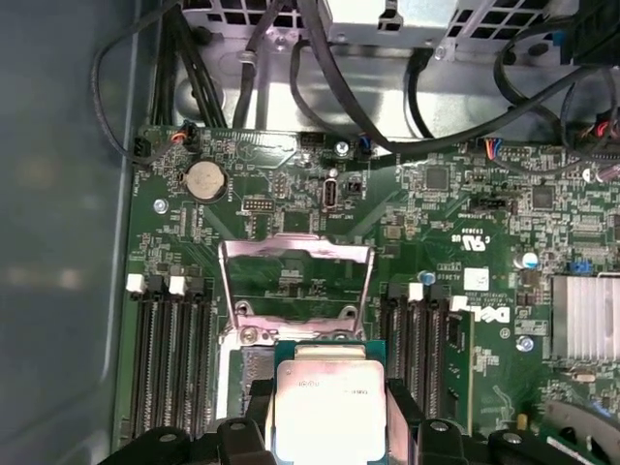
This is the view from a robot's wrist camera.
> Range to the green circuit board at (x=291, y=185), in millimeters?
Around 205 mm.
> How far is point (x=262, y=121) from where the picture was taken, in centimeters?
Around 22.3 cm.
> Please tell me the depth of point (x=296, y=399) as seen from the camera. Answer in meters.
Around 0.146 m.
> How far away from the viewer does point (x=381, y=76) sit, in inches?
Around 8.8 in.
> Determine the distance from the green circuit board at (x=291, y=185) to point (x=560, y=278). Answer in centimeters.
Around 14.8 cm.
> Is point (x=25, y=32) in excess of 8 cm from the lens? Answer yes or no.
Yes.
